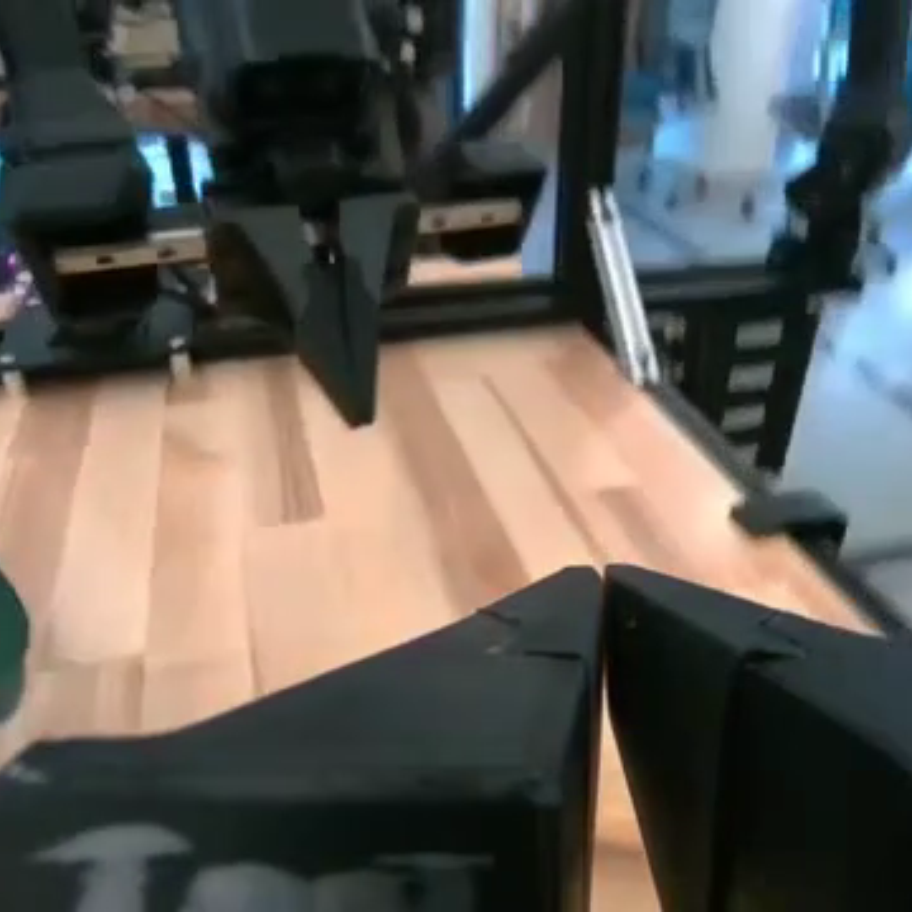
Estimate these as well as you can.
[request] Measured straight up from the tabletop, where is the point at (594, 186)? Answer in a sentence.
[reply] The point at (594, 186) is 117 millimeters above the tabletop.
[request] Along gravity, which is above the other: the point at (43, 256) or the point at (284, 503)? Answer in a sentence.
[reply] Of the point at (43, 256) and the point at (284, 503), the point at (43, 256) is higher.
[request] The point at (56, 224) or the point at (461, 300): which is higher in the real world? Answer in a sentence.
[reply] Of the point at (56, 224) and the point at (461, 300), the point at (56, 224) is higher.
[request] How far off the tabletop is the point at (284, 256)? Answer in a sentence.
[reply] Relative to the tabletop, the height of the point at (284, 256) is 173 millimeters.
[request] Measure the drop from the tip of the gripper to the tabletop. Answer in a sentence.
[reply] The tool tip's height over the tabletop is 186 millimeters.
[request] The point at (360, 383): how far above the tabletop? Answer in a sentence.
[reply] The point at (360, 383) is 137 millimeters above the tabletop.
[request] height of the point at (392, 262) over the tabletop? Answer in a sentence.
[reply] The point at (392, 262) is 167 millimeters above the tabletop.
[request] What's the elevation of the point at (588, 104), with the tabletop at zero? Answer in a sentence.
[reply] Relative to the tabletop, the height of the point at (588, 104) is 174 millimeters.
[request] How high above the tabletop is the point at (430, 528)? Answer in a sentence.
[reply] Measured up from the tabletop, the point at (430, 528) is at 0 millimeters.
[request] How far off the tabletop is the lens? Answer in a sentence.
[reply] The camera is 259 millimeters above the tabletop.
